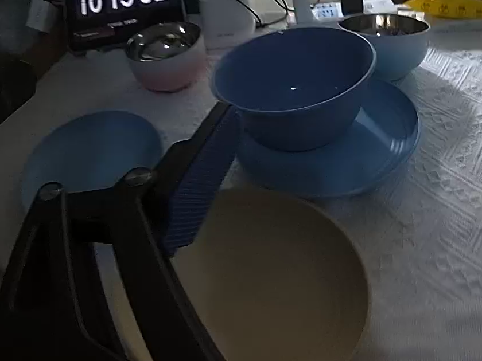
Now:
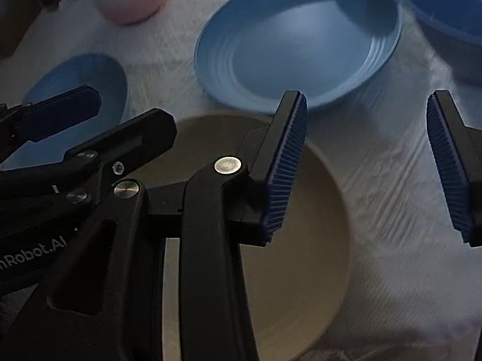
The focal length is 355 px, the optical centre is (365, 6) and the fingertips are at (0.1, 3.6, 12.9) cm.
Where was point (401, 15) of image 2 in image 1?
[420, 122]
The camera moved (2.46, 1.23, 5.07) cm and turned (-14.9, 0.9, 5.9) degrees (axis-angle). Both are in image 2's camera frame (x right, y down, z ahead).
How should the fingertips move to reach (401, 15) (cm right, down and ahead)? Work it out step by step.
Same point in image 1: (420, 122)
Lens distortion: too large to triangulate
Estimated depth ≈ 30.5 cm
Right of the camera = (x − centre x) × depth ÷ focal length = (401 − 365) × 30.5 ÷ 355 = 3.1 cm
Down from the camera = (y − centre y) × depth ÷ focal length = (15 − 6) × 30.5 ÷ 355 = 0.8 cm
Offset = (right, down, depth) − fingertips = (3.1, 0.8, 30.5) − (0.1, 3.6, 12.9) = (3.0, -2.8, 17.6) cm
Between the fingers? no
